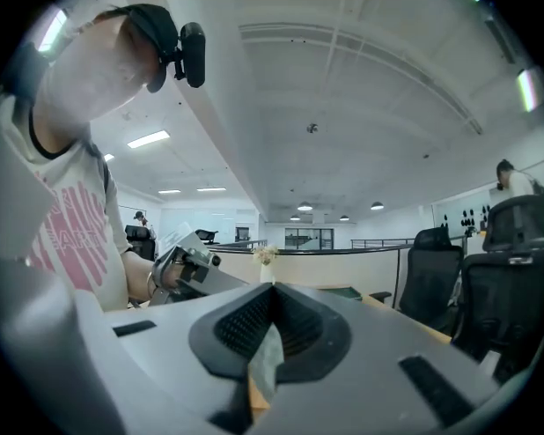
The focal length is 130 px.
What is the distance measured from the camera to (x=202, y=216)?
18.160 feet

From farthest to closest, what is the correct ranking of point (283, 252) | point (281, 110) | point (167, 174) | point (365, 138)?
point (167, 174) → point (365, 138) → point (281, 110) → point (283, 252)

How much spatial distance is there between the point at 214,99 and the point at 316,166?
3.659 metres

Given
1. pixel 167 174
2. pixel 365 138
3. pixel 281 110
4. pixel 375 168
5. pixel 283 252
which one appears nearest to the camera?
pixel 283 252

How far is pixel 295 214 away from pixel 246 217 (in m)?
2.396

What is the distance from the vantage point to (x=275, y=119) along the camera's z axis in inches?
93.96

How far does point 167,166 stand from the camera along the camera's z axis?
385.2cm

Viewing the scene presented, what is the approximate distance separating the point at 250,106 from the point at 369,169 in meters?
4.045

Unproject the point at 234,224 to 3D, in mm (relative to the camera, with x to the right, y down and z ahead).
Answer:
(-1597, 320, 5536)

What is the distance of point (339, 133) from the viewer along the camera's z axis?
2577 mm

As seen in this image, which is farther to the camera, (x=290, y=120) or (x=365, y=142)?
(x=365, y=142)

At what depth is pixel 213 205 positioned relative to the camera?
18.560 feet

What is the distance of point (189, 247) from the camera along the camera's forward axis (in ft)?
0.601

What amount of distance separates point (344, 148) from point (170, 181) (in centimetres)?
645.2

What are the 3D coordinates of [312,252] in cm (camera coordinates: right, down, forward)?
(29.4, 25.6, 93.5)

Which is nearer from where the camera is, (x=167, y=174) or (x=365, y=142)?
(x=365, y=142)

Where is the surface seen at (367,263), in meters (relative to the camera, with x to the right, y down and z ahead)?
(0.767, 0.374, 0.899)

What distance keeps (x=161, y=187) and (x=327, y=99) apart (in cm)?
685.1

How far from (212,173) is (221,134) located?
3.736 meters

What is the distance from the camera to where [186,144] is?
9.972 ft

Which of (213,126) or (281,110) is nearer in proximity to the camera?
(213,126)

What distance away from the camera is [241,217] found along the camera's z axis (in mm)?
5655

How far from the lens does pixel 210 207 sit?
18.481ft
